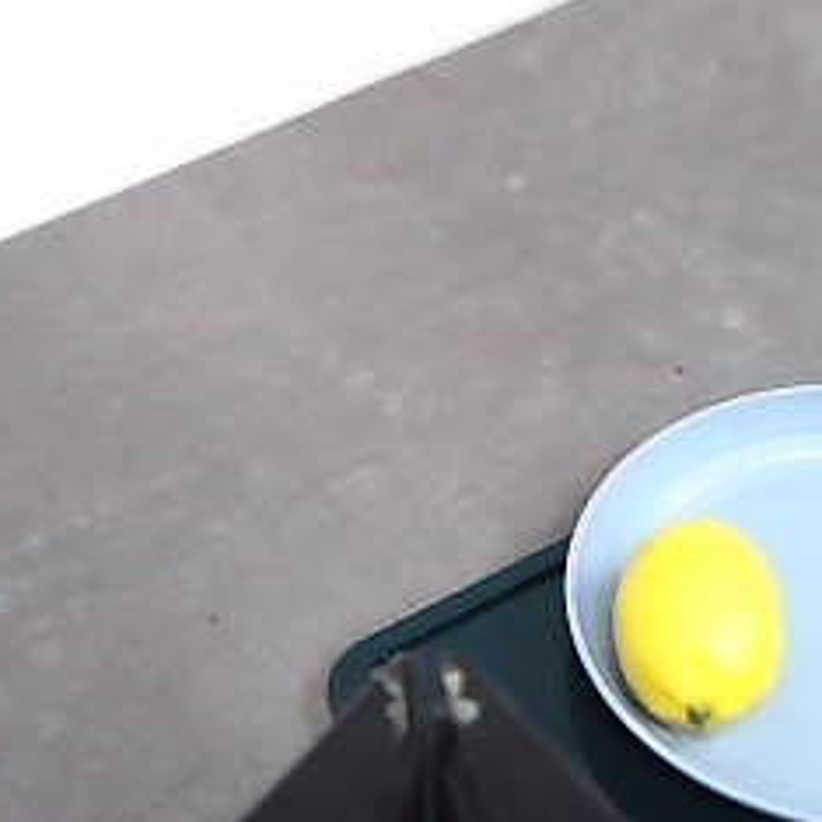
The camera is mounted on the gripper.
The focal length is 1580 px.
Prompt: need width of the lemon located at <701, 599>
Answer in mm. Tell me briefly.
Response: That'd be about 56 millimetres.

